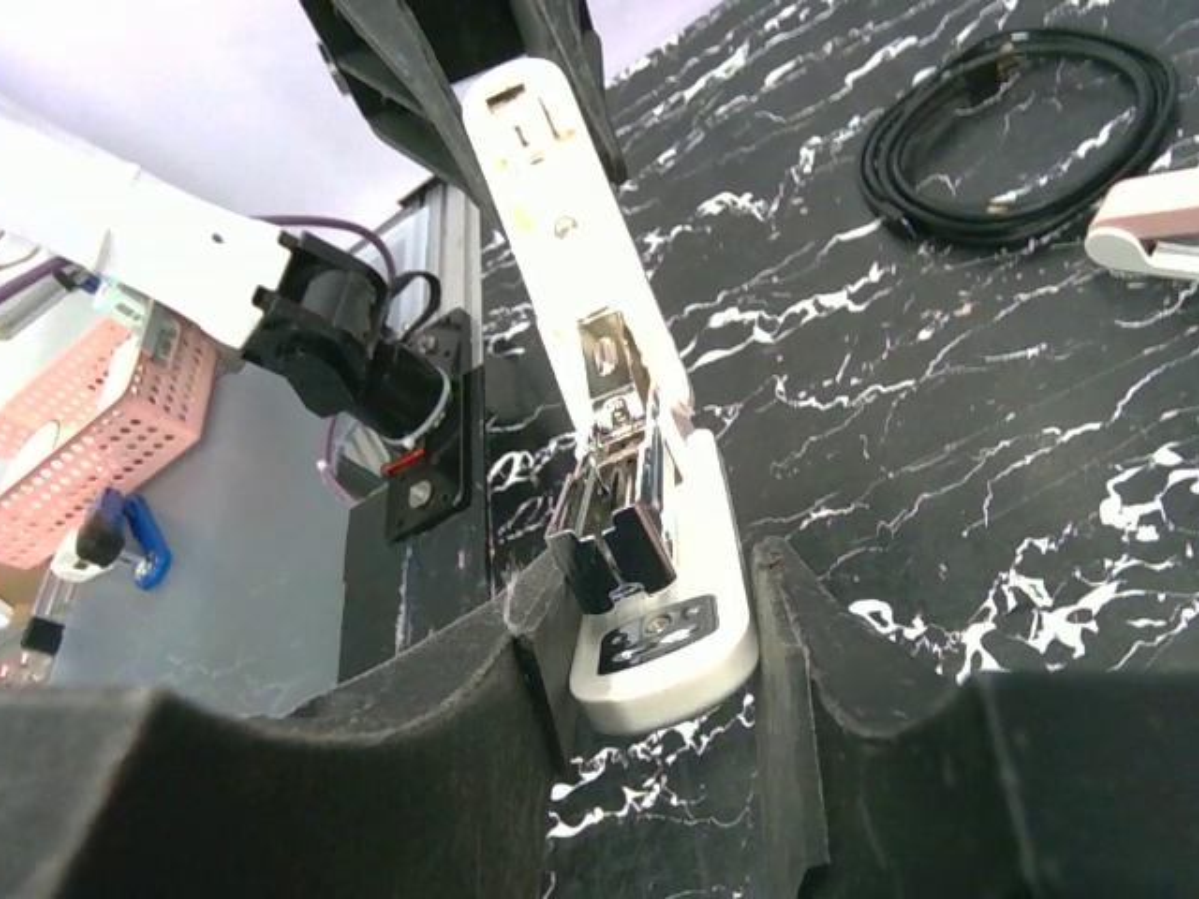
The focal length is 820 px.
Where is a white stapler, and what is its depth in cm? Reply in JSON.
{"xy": [1169, 233], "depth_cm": 33.9}
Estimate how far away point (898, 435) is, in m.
0.39
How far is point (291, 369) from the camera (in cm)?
49.4
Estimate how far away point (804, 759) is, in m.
0.08
